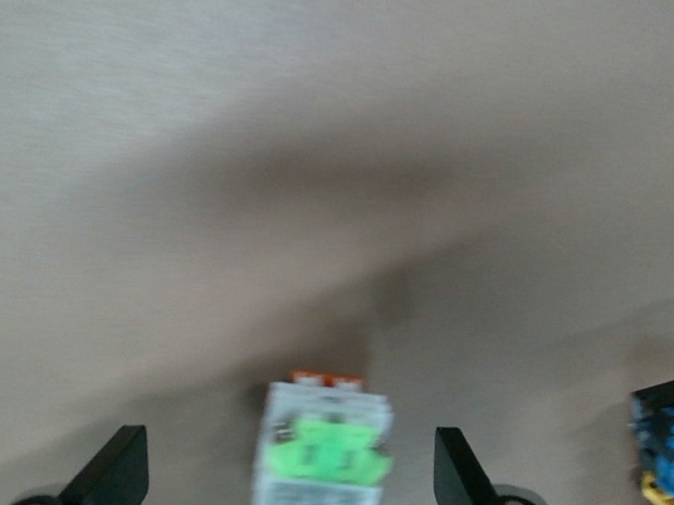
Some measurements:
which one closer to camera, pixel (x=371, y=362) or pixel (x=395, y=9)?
Pixel (x=395, y=9).

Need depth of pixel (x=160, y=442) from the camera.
About 16.8 cm.

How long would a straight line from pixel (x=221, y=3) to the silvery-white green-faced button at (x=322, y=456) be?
About 13.4 cm.

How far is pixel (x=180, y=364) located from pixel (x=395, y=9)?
About 12.9 cm.

